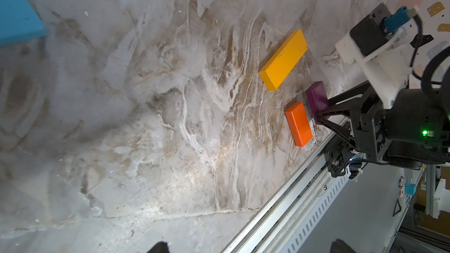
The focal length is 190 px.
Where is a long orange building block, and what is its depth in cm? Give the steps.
Position in the image: (295, 113)
Opposite edges: (293, 104), (306, 144)
Apparent size = √((306 - 293)² + (144 - 104)²) = 42 px
Actual size ≈ 6.4 cm
Distance from the camera = focal length × actual size / apparent size = 190 × 6.4 / 42 = 29.0 cm
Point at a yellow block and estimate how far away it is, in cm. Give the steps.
Position in the image: (280, 64)
Opposite edges: (275, 52), (293, 67)
Apparent size = √((293 - 275)² + (67 - 52)²) = 23 px
Actual size ≈ 3.3 cm
Distance from the camera = focal length × actual size / apparent size = 190 × 3.3 / 23 = 27.3 cm
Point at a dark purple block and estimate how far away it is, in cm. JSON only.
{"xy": [316, 94], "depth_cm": 29.3}
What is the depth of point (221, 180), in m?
0.24
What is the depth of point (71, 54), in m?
0.14
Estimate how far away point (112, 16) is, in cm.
15.7
